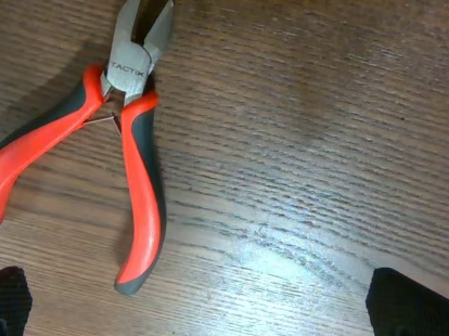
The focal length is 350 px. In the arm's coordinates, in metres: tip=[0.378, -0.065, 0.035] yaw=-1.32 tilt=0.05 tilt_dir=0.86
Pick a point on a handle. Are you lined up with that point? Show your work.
Handle: pixel (49, 129)
Spot straight below the gripper: (199, 203)
Offset right in the picture: about -0.048 m
Offset up in the picture: about 0.033 m
Picture right, in the arm's axes = (cos(yaw), sin(yaw)) = (cos(-1.32), sin(-1.32)) = (0.248, -0.969)
Picture up, in the arm's axes = (-sin(yaw), cos(yaw)) = (0.969, 0.248)
Move = offset right * picture right + offset up * picture up = -0.048 * (0.248, -0.969) + 0.033 * (0.969, 0.248) = (0.020, 0.055) m
Goal = tip + move = (0.378, -0.065) + (0.020, 0.055) = (0.398, -0.010) m
Length of the move = sqrt(0.020^2 + 0.055^2) = 0.059 m
Lined up (within 0.02 m)? 0.059 >= 0.02, so no
